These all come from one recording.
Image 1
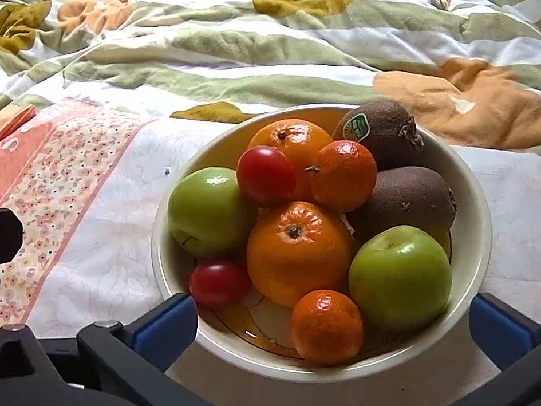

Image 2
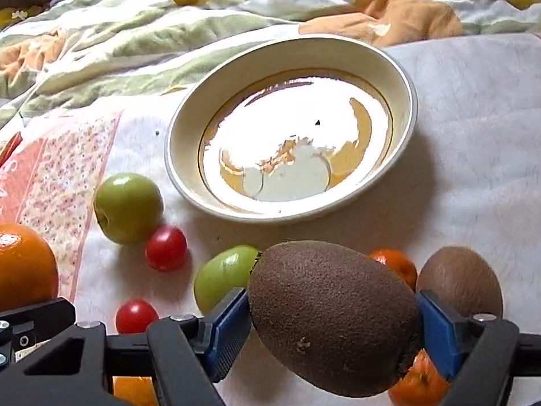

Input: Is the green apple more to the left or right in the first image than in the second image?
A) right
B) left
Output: A) right
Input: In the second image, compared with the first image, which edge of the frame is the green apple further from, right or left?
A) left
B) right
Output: B) right
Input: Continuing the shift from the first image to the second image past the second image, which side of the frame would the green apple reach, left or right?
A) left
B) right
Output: A) left
